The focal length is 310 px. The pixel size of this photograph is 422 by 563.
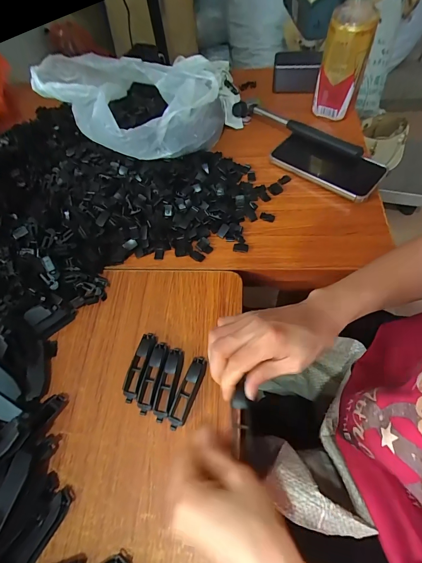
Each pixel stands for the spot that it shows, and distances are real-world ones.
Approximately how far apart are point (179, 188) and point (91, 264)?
0.564 feet

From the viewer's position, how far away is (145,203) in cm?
44.3

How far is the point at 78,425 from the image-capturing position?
33.7cm

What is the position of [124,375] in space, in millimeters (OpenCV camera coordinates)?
(-100, 108, 357)

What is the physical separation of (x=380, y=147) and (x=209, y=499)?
3.488 ft

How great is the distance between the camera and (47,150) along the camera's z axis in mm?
508

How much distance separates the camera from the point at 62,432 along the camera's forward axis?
33.5 cm

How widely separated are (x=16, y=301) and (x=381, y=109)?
159.4cm

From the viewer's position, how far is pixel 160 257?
1.433ft

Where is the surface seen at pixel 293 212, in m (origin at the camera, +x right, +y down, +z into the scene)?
(0.121, -0.102, 0.453)

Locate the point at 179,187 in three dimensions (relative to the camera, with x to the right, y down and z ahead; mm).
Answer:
(-47, -142, 466)

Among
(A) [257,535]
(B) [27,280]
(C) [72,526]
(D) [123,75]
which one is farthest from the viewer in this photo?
(D) [123,75]

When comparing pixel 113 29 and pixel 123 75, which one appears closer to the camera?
pixel 123 75

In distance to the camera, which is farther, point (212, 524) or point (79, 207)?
point (79, 207)

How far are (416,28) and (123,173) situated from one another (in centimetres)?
177.8

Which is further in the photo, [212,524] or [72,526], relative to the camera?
[72,526]

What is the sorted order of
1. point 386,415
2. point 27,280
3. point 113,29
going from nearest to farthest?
point 386,415, point 27,280, point 113,29

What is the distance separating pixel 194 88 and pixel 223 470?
46.8 centimetres

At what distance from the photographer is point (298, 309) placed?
29.6cm

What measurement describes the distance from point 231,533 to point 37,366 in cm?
26.8

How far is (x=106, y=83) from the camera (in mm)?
500

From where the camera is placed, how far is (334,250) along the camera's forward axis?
1.370 feet

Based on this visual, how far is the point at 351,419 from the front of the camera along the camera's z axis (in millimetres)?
290
